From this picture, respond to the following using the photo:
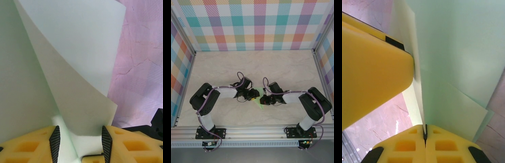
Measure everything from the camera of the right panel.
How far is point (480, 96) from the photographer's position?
0.069 metres

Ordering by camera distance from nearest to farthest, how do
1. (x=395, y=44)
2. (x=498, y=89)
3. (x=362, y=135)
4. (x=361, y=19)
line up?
(x=498, y=89), (x=395, y=44), (x=361, y=19), (x=362, y=135)

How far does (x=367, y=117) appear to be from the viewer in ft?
0.592

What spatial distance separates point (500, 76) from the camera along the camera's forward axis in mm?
61

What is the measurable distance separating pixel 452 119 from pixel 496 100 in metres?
0.030

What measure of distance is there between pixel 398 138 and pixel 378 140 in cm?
11.6

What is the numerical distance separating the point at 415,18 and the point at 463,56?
0.044m

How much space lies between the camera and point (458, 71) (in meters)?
0.076

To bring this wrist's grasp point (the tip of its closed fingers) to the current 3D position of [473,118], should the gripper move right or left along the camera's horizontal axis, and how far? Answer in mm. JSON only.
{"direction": "right", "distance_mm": 26}

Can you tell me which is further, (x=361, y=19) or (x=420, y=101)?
(x=361, y=19)

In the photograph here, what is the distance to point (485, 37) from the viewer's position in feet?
0.207

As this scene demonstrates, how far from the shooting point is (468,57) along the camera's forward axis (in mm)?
70

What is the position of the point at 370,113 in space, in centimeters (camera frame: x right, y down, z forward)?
(-6.8, 4.2, 17.2)

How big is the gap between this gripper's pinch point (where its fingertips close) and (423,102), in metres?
0.020

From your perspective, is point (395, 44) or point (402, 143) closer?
point (402, 143)

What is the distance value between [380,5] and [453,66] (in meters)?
0.091

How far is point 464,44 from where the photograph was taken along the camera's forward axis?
71mm

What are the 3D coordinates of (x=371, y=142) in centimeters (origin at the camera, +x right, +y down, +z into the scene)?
(-7.2, 8.6, 18.5)

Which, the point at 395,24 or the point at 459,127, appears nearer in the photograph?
the point at 459,127

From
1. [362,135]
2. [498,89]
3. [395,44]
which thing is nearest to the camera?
[498,89]

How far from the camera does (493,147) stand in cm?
6.9

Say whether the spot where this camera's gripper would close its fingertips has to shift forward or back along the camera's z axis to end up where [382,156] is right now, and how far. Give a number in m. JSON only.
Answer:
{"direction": "back", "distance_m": 0.036}

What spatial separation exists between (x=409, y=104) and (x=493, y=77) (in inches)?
2.72

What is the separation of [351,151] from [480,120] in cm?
29.1

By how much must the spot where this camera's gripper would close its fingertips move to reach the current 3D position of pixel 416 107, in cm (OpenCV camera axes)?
(-0.7, -1.4, 1.4)

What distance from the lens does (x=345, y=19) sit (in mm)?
82

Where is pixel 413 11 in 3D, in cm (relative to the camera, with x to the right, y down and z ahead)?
(-0.7, -4.9, 9.2)
